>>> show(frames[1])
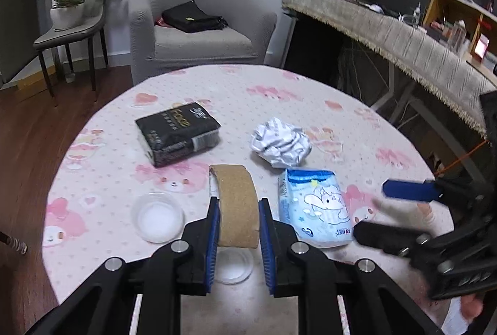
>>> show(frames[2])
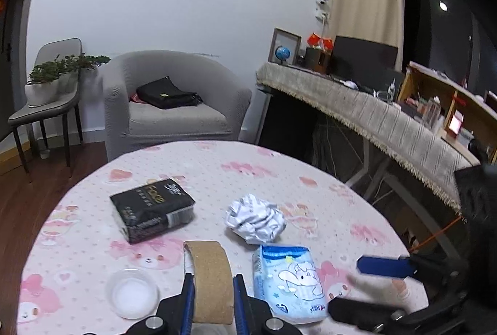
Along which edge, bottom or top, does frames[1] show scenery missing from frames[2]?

bottom

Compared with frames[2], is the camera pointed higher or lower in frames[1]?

lower

